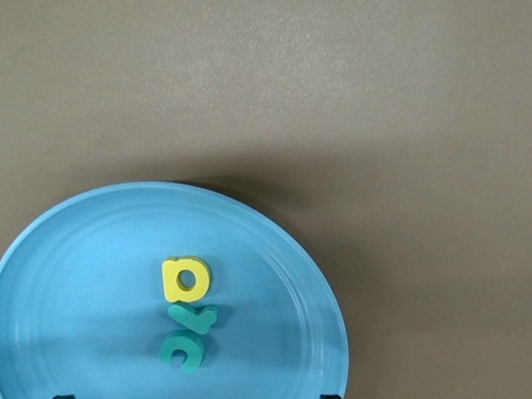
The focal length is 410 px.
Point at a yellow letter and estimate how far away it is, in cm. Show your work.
Location: (175, 291)
Endpoints: (162, 279), (209, 279)
Size in pixels = 209 - 162 = 47 px
Actual size ≈ 2.5 cm
Distance = focal length * actual size / size in pixels = 410 * 2.5 / 47 = 21.8 cm
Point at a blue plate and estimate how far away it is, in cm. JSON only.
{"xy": [76, 323], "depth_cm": 23.7}
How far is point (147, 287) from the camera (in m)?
0.23
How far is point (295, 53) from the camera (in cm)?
19.6
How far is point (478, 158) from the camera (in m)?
0.20
